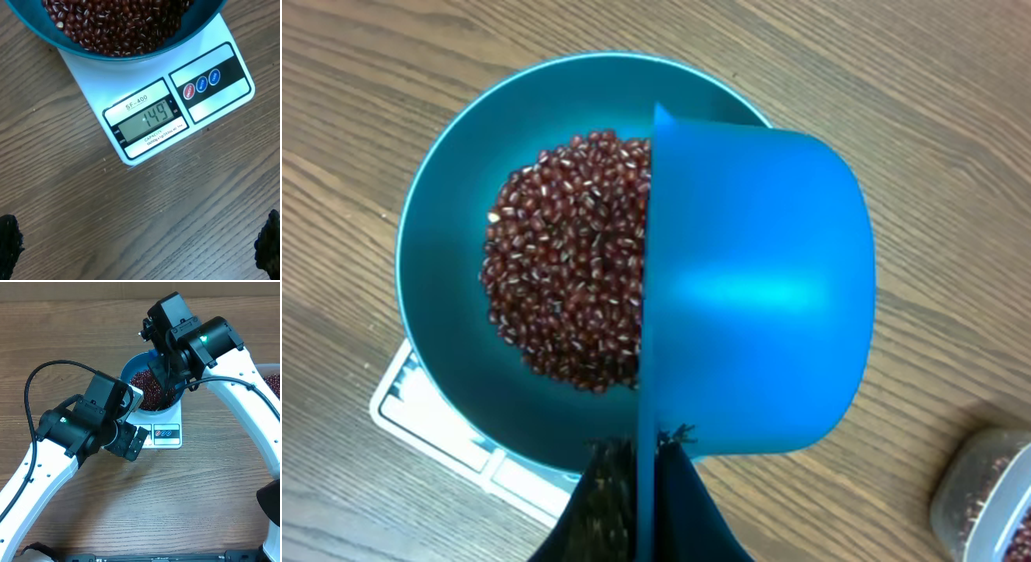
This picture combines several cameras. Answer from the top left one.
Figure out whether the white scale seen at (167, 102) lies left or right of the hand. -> From what I can see, right.
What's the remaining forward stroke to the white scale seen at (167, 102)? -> About 16.4 cm, forward only.
